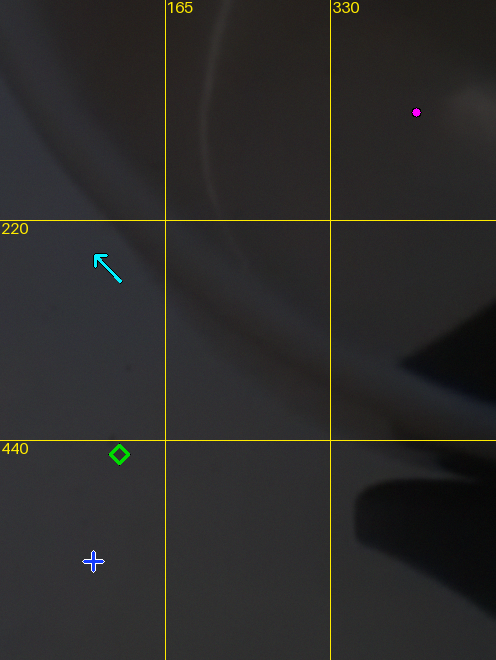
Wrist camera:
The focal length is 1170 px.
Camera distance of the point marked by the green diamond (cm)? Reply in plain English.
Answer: Relative to the camera, the point marked by the green diamond sits at a depth of 18.3 cm.
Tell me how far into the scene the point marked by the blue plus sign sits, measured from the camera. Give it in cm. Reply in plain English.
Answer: The point marked by the blue plus sign is at a depth of 17.5 cm.
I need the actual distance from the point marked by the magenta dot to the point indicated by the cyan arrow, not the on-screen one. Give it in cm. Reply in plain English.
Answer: Measured point to point, the point marked by the magenta dot and the point indicated by the cyan arrow are 5.8 cm apart.
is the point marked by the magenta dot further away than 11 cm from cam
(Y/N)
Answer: Y
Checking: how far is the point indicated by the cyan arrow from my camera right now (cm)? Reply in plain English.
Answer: From the lens, the point indicated by the cyan arrow is about 19.7 cm away.
